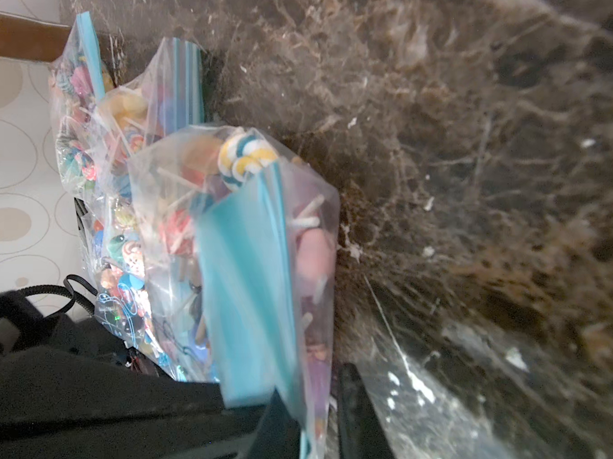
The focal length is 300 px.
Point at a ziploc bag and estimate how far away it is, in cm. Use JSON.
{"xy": [79, 81], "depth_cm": 25.6}
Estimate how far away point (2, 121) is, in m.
0.442
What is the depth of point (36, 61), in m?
0.326
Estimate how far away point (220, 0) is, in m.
0.144
